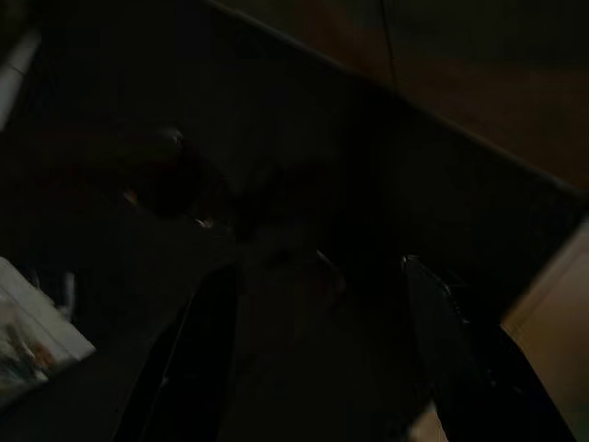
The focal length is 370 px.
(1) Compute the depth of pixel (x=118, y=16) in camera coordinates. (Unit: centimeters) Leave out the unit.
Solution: 91.0
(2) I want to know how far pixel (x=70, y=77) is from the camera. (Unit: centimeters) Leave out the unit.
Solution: 91.4
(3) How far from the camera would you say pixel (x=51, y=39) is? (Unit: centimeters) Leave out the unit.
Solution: 92.5
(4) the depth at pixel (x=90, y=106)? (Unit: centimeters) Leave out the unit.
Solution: 90.1
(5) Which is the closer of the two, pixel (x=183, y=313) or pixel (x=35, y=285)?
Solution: pixel (x=183, y=313)
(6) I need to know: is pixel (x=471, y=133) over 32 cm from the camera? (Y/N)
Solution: Y
